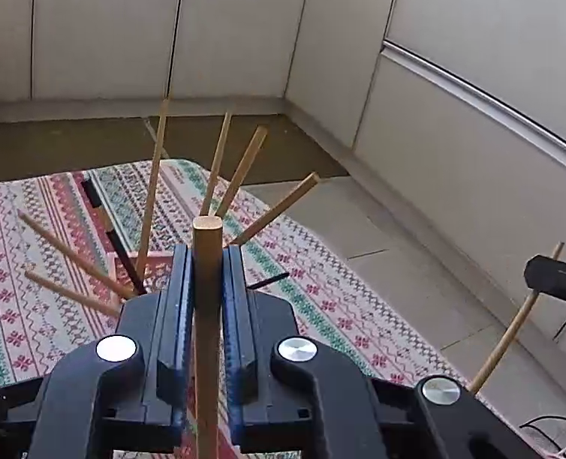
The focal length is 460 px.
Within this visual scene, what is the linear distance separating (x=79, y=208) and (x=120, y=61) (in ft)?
2.614

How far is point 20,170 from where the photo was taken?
37.91 inches

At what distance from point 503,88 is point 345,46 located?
519mm

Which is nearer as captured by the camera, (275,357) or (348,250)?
(275,357)

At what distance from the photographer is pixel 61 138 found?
111.0cm

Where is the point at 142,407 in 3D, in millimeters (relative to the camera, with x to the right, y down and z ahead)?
(-22, 30, 70)

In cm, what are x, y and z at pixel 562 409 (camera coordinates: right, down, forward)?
(56.7, 38.1, 75.4)

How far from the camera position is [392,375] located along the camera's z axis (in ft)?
1.447

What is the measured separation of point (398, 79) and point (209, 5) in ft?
1.851

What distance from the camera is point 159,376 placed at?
75mm

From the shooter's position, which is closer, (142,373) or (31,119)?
(142,373)

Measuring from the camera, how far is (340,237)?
1.068 meters

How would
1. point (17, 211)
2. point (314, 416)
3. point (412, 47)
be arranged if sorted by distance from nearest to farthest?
point (314, 416) → point (17, 211) → point (412, 47)

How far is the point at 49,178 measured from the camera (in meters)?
0.533

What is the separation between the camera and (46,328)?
37.9 centimetres

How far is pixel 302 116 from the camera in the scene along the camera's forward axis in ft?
4.763

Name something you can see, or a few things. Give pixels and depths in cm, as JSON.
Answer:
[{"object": "wooden chopstick", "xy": [206, 406], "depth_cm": 12.4}]

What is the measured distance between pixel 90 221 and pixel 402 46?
0.833m
